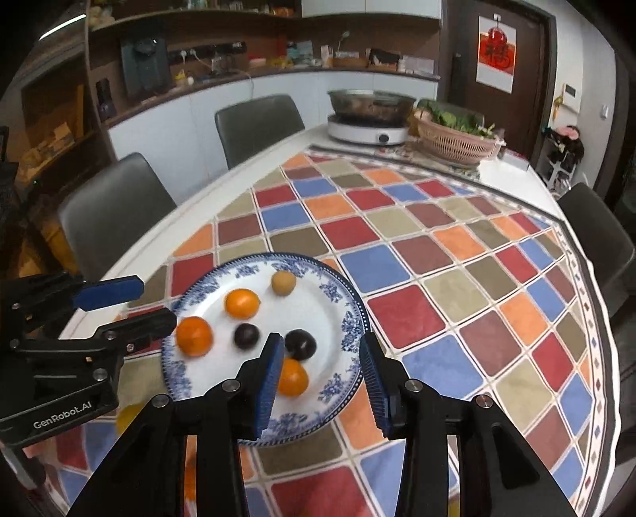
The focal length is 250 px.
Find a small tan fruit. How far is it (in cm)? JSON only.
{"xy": [283, 282], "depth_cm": 25.9}
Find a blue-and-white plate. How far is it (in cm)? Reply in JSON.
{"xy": [350, 314], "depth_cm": 24.1}
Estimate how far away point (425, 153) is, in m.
0.579
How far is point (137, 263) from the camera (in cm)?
32.6
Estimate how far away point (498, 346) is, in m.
0.213
